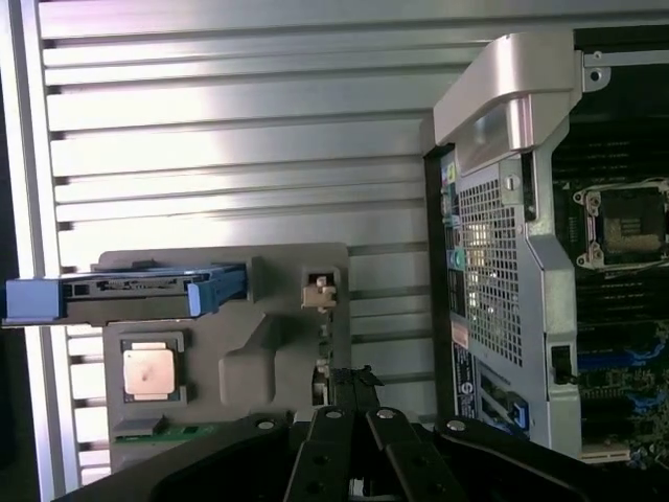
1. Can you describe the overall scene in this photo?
A black gripper points at a work surface made of ribbed, silvery metal. On the left, a dark grey tray holds computer parts, including a square processor chip and a drive in a blue caddy. On the right is an opened computer chassis with its metal frame and part of its circuit board showing.
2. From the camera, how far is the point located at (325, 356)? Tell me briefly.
29.0 cm or so.
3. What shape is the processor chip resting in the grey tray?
Roughly square
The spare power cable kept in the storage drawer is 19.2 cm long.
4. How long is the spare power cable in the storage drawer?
The spare power cable is 19.2 cm long.
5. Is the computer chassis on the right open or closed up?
Open, with its insides exposed
